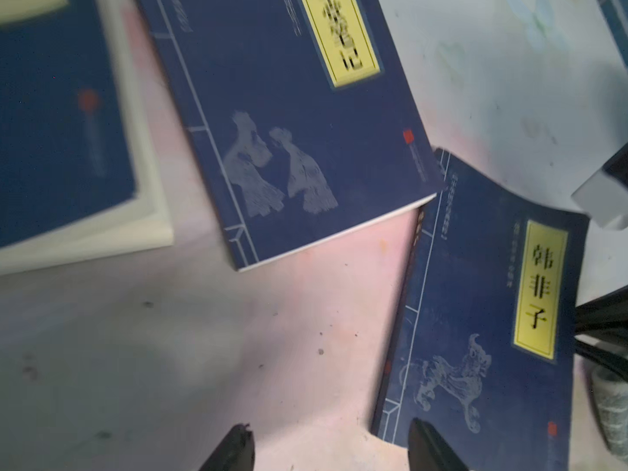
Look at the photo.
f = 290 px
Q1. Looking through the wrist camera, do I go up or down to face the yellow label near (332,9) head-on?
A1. Up

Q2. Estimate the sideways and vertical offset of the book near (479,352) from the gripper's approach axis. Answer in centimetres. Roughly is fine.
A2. Right by 9 cm, then down by 4 cm

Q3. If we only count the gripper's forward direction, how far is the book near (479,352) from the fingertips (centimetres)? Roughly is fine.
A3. Approx. 8 cm

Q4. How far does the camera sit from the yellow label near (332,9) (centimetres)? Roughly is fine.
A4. Approx. 17 cm

